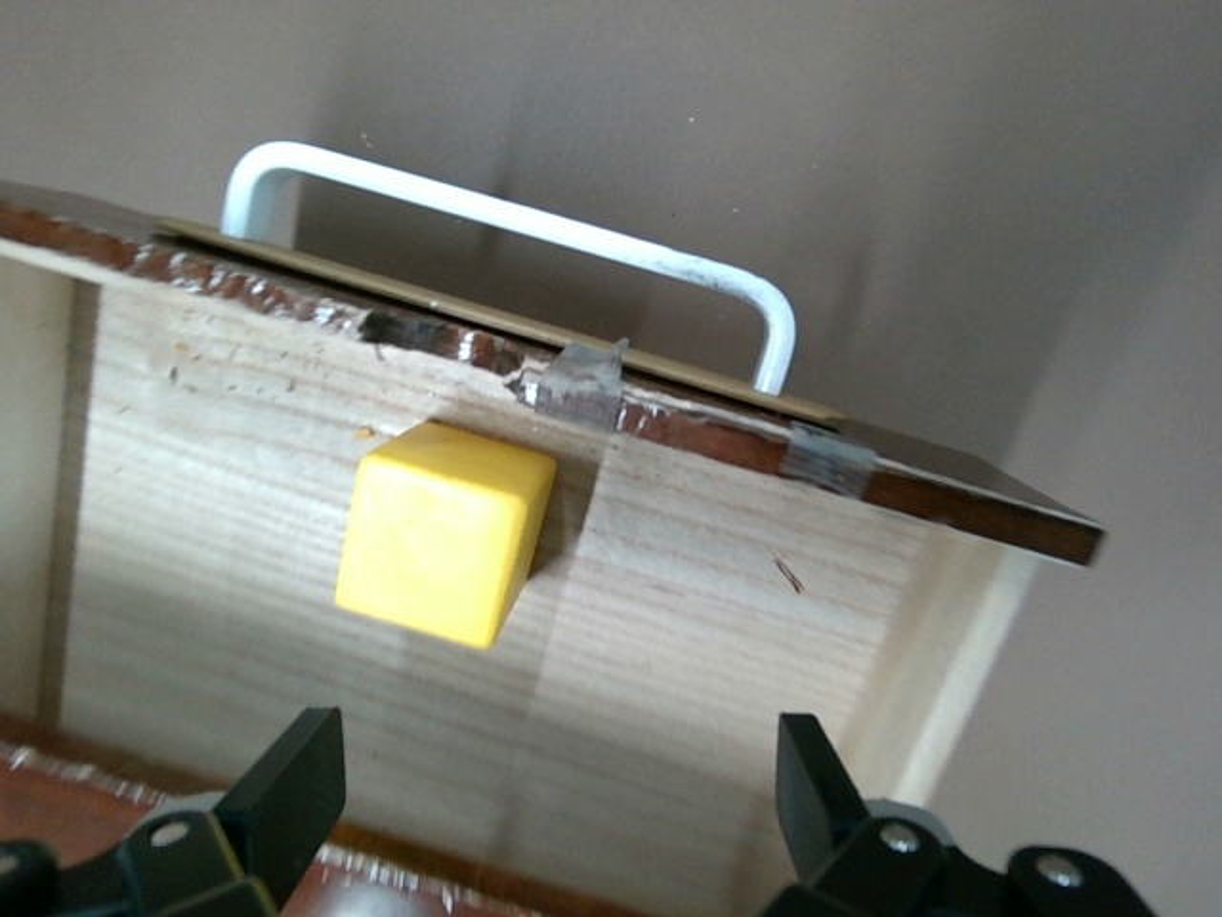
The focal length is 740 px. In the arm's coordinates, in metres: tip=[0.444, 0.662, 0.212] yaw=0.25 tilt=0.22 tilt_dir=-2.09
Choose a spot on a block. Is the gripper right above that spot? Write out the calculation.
Block: pixel (445, 533)
Going straight down, the gripper lands at: (625, 556)
Error right in the picture ~ -0.045 m
Error up in the picture ~ 0.027 m
Picture right, in the arm's axes = (cos(yaw), sin(yaw)) = (cos(0.25), sin(0.25)) = (0.969, 0.247)
Picture up, in the arm's axes = (-sin(yaw), cos(yaw)) = (-0.247, 0.969)
Move = error right * picture right + error up * picture up = -0.045 * (0.969, 0.247) + 0.027 * (-0.247, 0.969) = (-0.050, 0.015) m
Target = tip + move = (0.444, 0.662) + (-0.050, 0.015) = (0.394, 0.677) m
Distance to move = sqrt((-0.050)**2 + 0.015**2) = 0.052 m
Lined up (within 0.02 m)? 0.052 >= 0.02, so no
